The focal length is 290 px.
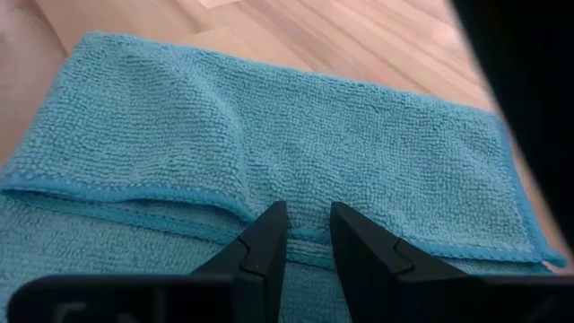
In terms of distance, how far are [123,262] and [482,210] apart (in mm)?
136

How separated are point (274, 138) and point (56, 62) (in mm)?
130

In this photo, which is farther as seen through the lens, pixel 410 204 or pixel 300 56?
pixel 300 56

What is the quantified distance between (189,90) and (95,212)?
5.8 cm

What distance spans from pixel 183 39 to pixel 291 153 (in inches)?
4.55

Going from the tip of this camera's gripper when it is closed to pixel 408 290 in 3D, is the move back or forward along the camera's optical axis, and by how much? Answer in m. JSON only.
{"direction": "back", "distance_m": 0.055}

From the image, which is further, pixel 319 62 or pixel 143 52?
pixel 319 62

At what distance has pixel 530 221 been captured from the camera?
0.118 meters

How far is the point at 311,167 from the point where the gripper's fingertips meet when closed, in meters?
0.018

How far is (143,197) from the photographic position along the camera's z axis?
0.099 meters

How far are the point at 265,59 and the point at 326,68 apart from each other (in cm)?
3.8

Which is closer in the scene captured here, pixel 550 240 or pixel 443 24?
pixel 550 240

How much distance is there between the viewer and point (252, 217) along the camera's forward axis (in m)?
0.103

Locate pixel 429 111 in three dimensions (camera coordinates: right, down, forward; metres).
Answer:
(0.070, -0.025, 0.141)

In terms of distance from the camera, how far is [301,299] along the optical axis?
97mm

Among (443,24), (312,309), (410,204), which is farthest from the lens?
(443,24)

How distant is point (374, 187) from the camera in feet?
0.381

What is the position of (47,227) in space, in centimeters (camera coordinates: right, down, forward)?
(-8.0, 2.2, 9.6)

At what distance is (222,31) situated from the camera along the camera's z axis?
0.189 m

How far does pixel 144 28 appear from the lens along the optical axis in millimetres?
182

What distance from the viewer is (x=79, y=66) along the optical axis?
0.123m

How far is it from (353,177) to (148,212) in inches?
3.08

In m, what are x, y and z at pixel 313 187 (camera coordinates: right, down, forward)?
(0.011, 0.009, 0.112)

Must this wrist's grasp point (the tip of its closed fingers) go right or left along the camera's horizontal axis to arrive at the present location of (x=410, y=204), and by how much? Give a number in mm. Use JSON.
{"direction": "right", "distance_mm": 39}

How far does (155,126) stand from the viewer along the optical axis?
11.5cm

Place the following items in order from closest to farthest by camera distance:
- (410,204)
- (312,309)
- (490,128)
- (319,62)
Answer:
(312,309) → (410,204) → (490,128) → (319,62)

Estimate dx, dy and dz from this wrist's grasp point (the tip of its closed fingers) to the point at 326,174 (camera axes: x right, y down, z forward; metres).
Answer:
(0.005, -0.014, 0.006)
